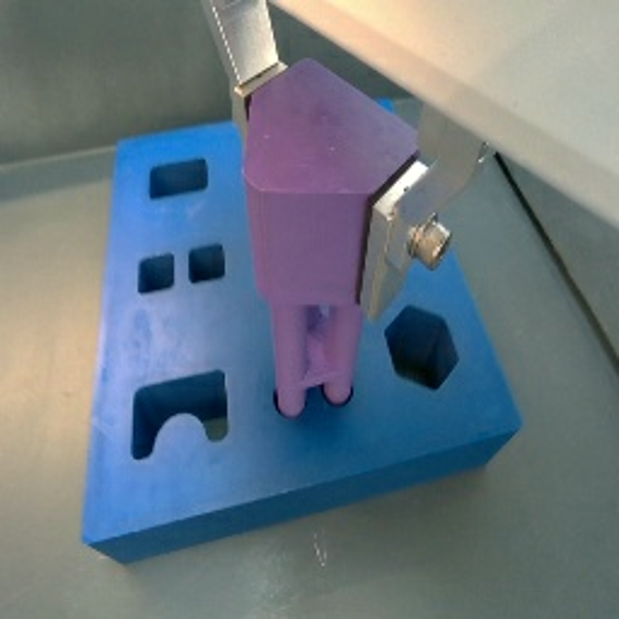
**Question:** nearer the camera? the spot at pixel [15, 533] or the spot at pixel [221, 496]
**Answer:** spot at pixel [221, 496]

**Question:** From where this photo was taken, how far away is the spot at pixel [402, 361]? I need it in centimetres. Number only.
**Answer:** 26.8

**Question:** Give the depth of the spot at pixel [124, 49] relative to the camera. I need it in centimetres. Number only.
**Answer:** 33.2

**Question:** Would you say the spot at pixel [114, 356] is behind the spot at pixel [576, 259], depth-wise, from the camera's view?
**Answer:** no

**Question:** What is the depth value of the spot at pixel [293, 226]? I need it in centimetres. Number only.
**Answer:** 11.9

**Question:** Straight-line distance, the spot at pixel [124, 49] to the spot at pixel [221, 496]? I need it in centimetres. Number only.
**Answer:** 30.7

